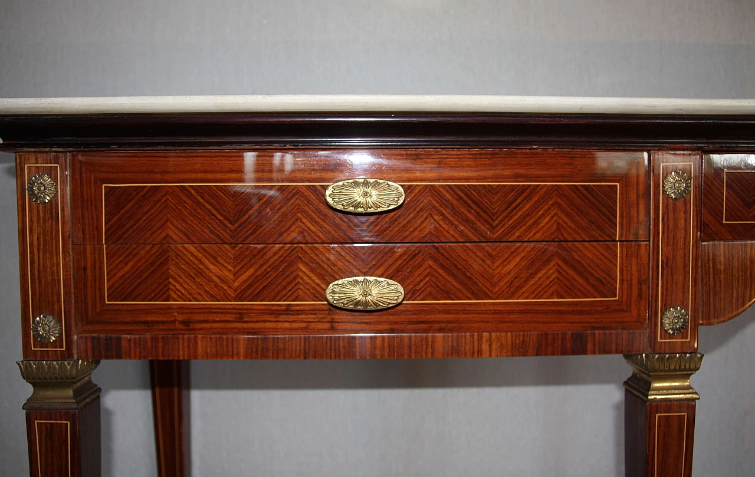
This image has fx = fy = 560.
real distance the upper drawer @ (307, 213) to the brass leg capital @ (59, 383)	23 centimetres
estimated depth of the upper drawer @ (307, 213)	44 centimetres
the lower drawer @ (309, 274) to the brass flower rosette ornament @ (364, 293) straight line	5 centimetres
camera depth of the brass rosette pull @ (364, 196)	43 centimetres
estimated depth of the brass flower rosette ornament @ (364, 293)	44 centimetres
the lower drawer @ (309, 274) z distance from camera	44 centimetres
